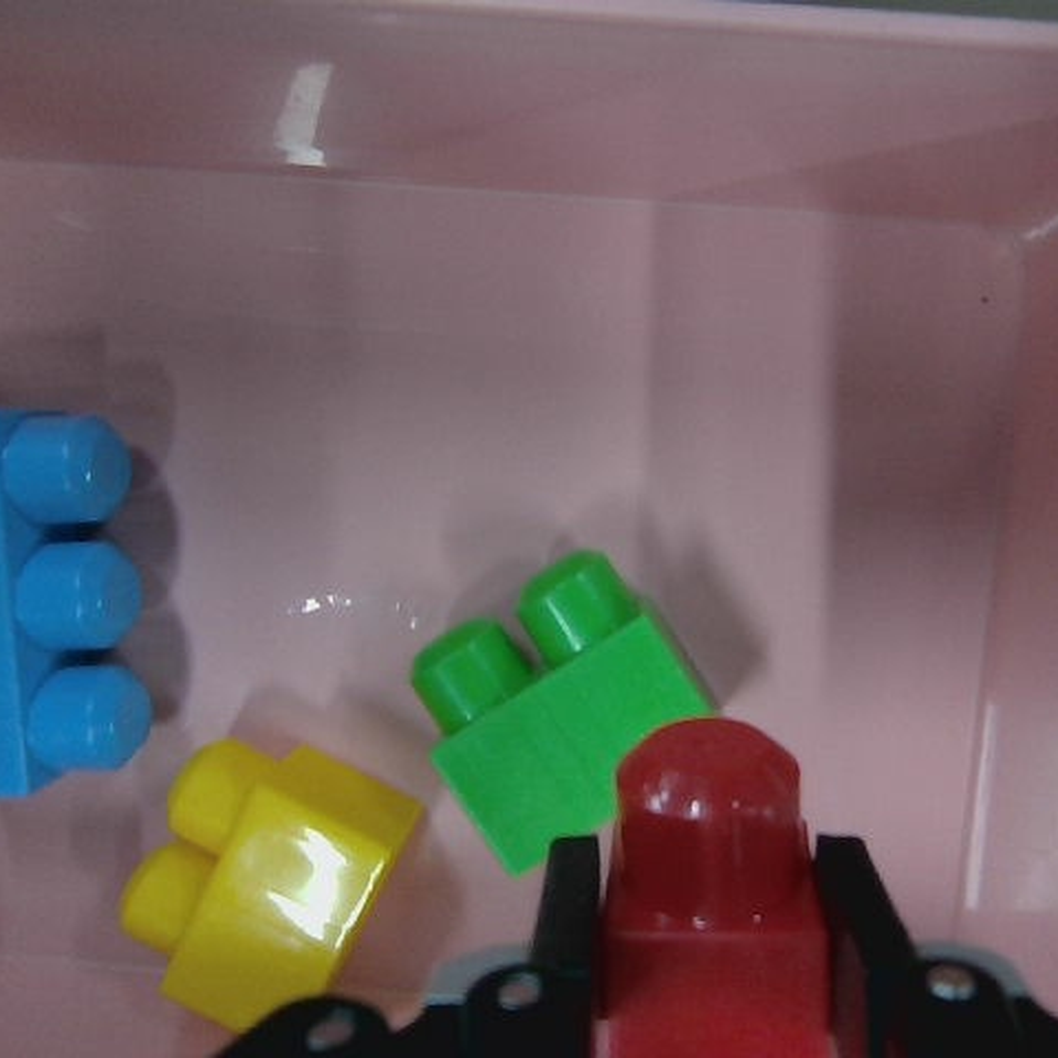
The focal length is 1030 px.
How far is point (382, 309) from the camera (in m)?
0.27
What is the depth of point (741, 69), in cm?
17.8
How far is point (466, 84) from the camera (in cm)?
19.6
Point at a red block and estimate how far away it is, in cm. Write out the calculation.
Location: (710, 920)
Opposite edges: (609, 888), (814, 888)
Size in pixels = 814 − 609 = 205 px
True size ≈ 2.9 cm
Depth = focal length × true size / size in pixels = 1030 × 2.9 / 205 = 14.6 cm
